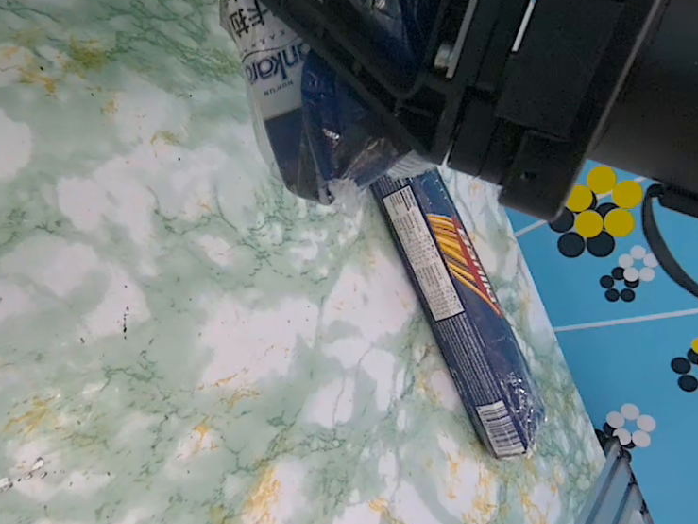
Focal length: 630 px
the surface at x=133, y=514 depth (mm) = 258
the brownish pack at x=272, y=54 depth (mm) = 193
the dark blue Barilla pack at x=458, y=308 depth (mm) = 505
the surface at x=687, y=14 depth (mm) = 155
